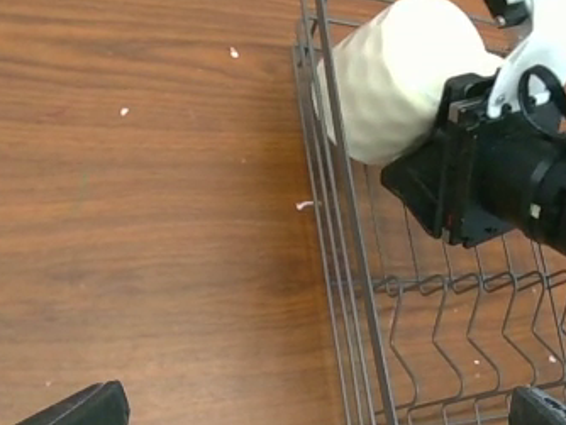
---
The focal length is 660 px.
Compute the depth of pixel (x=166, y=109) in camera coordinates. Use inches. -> 19.4
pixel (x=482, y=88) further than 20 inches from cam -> No
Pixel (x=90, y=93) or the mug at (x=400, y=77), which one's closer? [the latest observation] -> mug at (x=400, y=77)
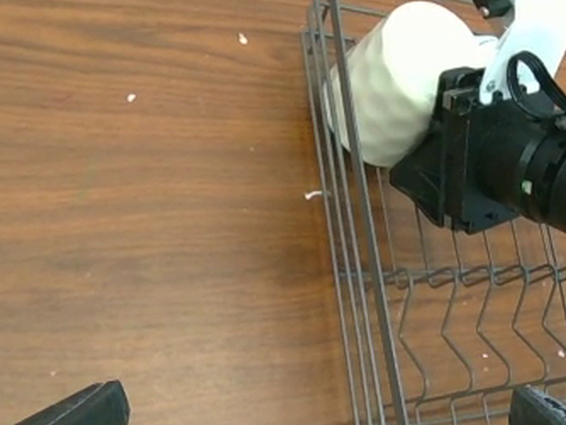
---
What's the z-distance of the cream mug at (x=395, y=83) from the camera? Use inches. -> 16.9
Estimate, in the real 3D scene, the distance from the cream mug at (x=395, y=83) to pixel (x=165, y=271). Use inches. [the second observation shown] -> 7.5
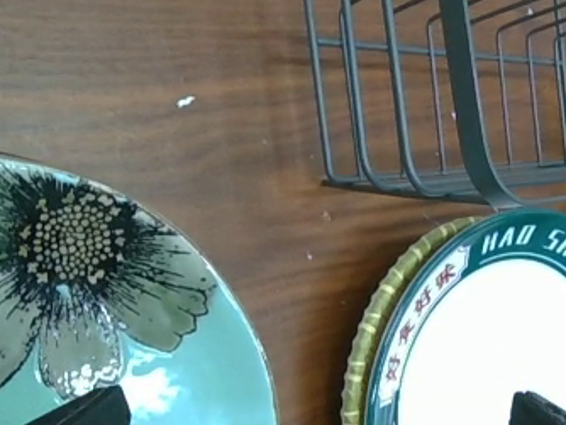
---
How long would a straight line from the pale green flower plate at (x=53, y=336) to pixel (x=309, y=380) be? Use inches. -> 5.0
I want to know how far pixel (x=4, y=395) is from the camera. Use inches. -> 8.1
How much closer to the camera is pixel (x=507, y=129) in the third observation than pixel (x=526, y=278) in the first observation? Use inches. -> 5.9
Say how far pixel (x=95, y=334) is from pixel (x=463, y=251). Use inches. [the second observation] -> 11.5
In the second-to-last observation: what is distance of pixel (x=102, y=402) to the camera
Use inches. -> 5.2
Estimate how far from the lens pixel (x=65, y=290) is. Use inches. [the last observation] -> 8.5
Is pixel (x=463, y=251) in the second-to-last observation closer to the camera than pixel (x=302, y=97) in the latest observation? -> No
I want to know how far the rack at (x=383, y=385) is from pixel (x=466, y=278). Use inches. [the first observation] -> 7.6
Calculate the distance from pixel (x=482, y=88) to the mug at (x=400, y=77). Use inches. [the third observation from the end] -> 2.2
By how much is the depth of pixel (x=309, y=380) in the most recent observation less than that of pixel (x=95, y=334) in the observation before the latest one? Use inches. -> 4.1
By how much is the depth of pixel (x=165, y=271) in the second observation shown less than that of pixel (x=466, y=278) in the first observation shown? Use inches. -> 4.0
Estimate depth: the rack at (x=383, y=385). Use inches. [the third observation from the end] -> 14.8
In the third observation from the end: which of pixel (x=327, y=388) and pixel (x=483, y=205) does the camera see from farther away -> pixel (x=327, y=388)
